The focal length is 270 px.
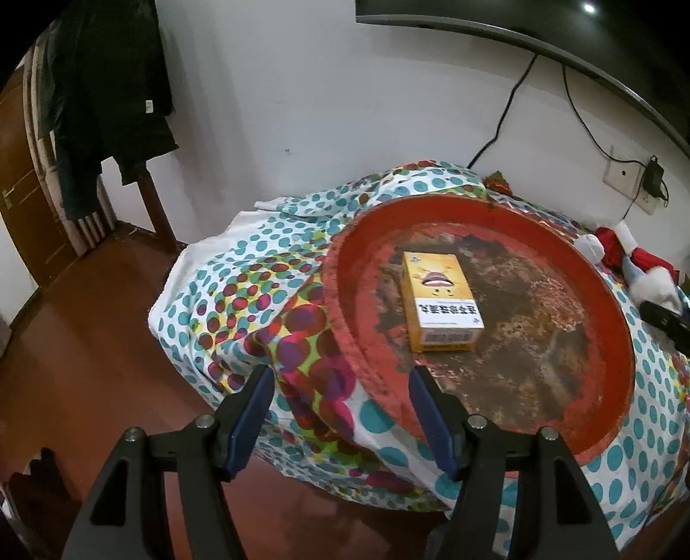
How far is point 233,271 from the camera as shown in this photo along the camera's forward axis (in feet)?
1.356

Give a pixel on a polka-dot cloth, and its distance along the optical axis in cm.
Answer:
(240, 297), 37.3 cm

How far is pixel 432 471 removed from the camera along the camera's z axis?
13.4 cm

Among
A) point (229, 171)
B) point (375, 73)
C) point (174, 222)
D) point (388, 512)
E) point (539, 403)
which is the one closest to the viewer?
point (539, 403)

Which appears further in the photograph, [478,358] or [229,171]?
[229,171]

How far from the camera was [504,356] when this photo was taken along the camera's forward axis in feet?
0.602

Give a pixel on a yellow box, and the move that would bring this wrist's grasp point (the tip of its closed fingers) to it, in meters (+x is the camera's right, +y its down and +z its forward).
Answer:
[440,308], offset (0.072, -0.027, 0.051)

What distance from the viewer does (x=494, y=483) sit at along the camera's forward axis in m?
0.046

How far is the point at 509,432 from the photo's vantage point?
6.6cm

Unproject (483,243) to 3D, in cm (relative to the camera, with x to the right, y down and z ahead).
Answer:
(17.9, -6.8, 29.4)

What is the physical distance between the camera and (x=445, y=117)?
39.4cm

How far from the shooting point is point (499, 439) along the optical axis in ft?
0.204

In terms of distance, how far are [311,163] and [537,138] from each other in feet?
1.720

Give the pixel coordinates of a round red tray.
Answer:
[613,326]

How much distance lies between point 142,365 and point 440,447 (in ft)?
3.806

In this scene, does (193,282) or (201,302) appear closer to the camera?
(201,302)

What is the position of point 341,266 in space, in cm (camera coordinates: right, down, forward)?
(0.1, -2.6, 22.2)

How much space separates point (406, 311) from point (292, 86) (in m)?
0.595

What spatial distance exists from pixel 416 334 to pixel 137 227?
213.3 cm

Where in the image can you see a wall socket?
(622, 181)

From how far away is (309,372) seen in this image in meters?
0.184
